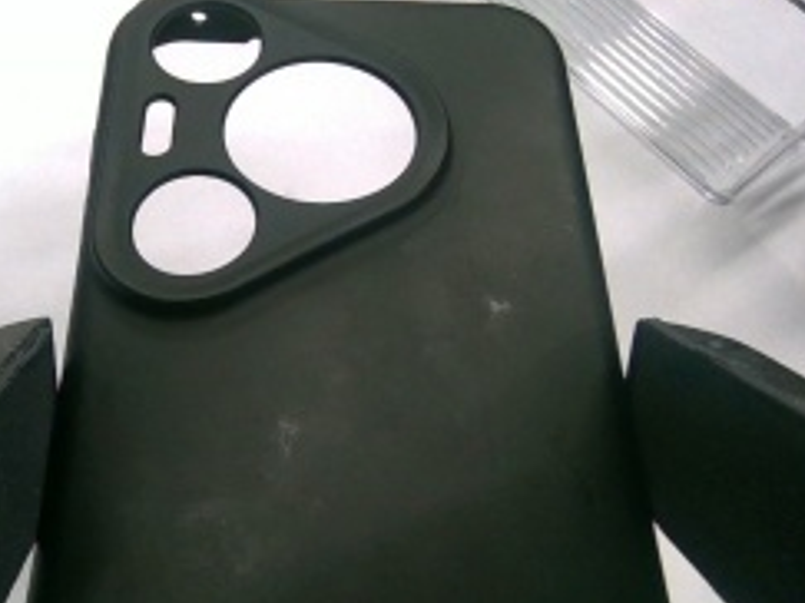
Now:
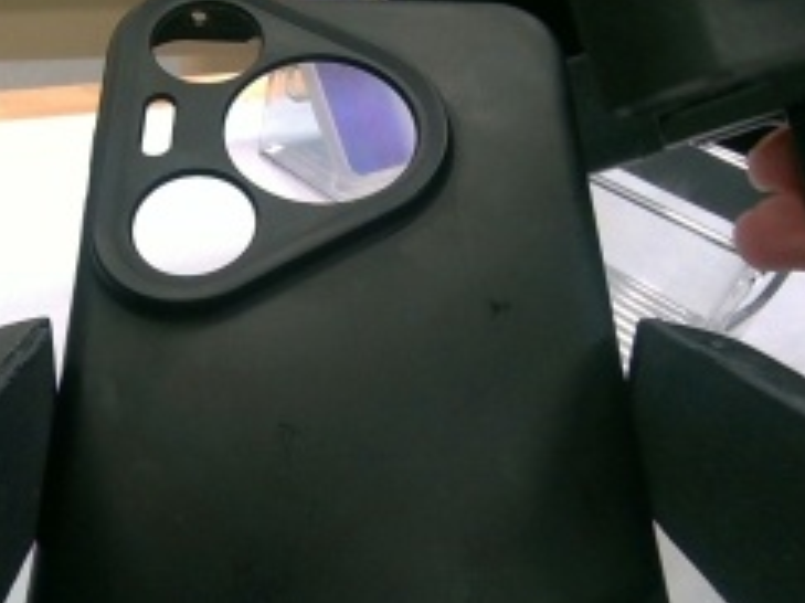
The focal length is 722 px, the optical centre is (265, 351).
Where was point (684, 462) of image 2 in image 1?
on the gripper
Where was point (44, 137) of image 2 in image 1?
out of view
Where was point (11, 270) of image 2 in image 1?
[103, 3]
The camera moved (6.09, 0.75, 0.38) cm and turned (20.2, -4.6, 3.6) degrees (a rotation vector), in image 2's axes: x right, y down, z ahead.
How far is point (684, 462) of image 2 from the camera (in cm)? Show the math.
Same point in image 1: it moves with the camera, so can't triangulate
Depth ≈ 8.0 cm
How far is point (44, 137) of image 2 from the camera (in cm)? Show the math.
Same point in image 1: out of view, so can't triangulate
Depth ≈ 39.2 cm
